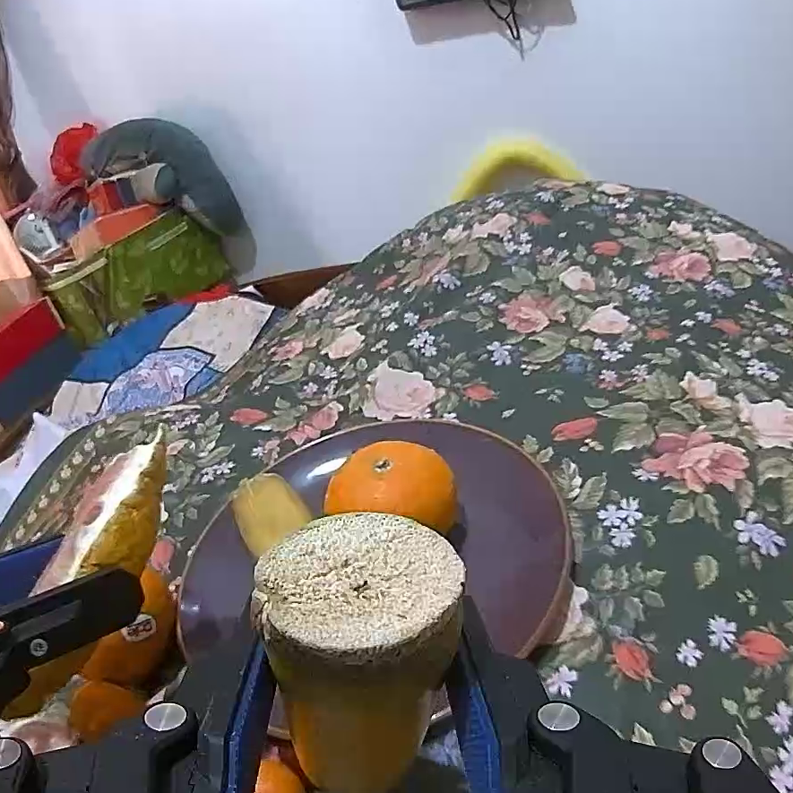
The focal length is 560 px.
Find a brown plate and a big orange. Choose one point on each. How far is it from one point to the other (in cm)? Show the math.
Brown plate: pixel (512, 529), depth ≈ 25.8 cm
Big orange: pixel (388, 477), depth ≈ 25.1 cm
Offset in the image plane ≈ 6.5 cm
Depth offset = 25.8 - 25.1 = 0.7 cm
Total distance = sqrt(offset in the image plane^2 + depth offset^2) = sqrt(6.5^2 + 0.7^2) = 6.5 cm
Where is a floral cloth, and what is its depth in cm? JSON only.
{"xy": [776, 590], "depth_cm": 19.6}
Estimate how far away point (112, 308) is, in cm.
152.7
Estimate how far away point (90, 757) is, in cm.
6.8
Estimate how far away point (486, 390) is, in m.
0.383
